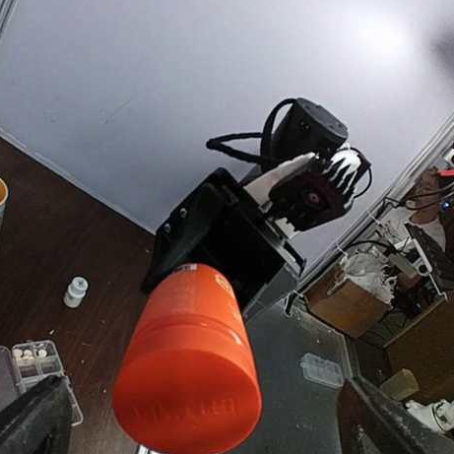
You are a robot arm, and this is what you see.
Question: Judging by the camera view, is the small white bottle at x=78, y=287 within 0.2 m of the gripper's fingertips, straight-line?
Answer: No

Question: Someone wants to drag the small white bottle at x=78, y=287 to the orange bottle at x=187, y=393. Do they drag it right or left in the picture?
Answer: Right

Question: Answer farther or closer: relative to the camera, which way must the small white bottle at x=78, y=287 move to reach the orange bottle at x=187, y=393?
Answer: Closer

